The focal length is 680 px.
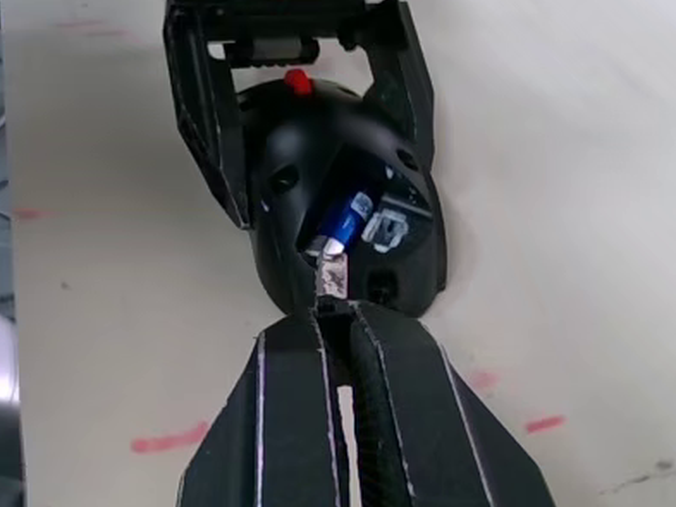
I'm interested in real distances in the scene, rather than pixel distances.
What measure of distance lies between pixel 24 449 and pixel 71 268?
0.062 metres

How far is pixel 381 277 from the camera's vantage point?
7.77 inches

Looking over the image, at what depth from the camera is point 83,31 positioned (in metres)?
0.296

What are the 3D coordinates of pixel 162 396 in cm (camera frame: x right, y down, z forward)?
(-4.9, 4.0, 18.3)

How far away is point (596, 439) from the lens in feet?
0.625

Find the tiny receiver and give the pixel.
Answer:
[332, 274]

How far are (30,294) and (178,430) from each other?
2.61 inches

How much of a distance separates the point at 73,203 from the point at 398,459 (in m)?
0.192

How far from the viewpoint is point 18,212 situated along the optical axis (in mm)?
221

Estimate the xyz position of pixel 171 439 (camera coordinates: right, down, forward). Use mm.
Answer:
(-44, 50, 175)

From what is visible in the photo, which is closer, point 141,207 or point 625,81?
point 141,207

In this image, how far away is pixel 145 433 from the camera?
0.175 metres

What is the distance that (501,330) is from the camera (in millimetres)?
212

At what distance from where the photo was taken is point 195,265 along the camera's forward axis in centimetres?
21.5

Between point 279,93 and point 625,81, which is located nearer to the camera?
point 279,93

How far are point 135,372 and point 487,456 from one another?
141mm

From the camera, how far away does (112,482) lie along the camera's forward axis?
16.6cm

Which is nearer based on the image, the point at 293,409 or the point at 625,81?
the point at 293,409
